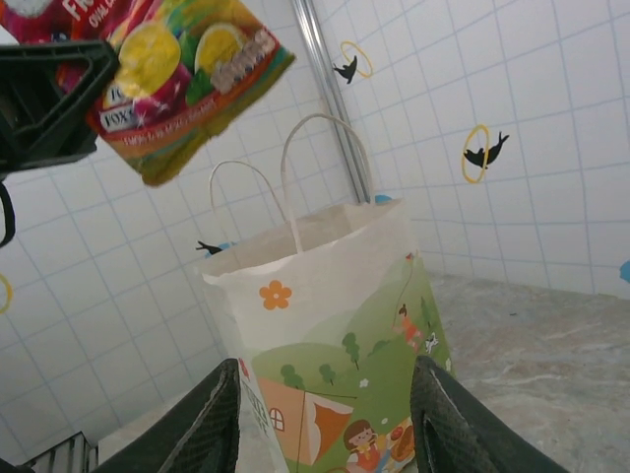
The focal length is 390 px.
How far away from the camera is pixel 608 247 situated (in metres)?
0.56

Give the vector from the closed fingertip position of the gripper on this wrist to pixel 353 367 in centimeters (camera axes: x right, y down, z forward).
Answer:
(3.0, 8.3, 25.4)

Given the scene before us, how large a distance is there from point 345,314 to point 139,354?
55.8 centimetres

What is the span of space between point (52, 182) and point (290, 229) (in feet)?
1.52

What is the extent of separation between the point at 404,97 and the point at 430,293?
1.613 feet

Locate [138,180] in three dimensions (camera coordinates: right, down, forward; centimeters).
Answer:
(-34.1, -10.6, 72.4)

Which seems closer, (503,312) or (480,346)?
(480,346)

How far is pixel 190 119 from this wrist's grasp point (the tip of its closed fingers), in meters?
0.19

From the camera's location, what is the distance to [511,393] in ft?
1.46

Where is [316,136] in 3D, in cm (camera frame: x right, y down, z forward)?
(-0.5, -23.9, 91.5)

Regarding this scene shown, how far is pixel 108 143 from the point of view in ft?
0.79

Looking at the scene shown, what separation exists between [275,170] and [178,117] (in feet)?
2.11

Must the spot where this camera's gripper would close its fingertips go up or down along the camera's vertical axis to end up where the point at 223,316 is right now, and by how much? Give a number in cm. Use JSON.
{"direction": "down", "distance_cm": 3.8}

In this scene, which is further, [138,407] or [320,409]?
[138,407]

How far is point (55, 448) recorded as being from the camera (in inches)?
26.12

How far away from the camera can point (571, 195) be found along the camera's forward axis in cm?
57.5

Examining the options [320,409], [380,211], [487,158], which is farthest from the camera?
[487,158]

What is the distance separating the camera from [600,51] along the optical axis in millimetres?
479

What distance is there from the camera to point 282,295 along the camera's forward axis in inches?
12.46

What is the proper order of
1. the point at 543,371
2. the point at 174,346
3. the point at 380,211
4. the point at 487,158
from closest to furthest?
the point at 380,211 → the point at 543,371 → the point at 487,158 → the point at 174,346

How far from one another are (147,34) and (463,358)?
0.52m

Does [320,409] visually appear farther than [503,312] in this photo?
No

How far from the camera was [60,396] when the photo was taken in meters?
0.67

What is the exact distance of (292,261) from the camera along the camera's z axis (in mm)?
312

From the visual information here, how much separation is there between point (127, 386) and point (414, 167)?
71.6 centimetres

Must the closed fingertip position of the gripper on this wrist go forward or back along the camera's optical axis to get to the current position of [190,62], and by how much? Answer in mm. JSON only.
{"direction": "forward", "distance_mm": 119}

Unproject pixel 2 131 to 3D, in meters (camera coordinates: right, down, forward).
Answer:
(-0.181, -0.060, 0.218)
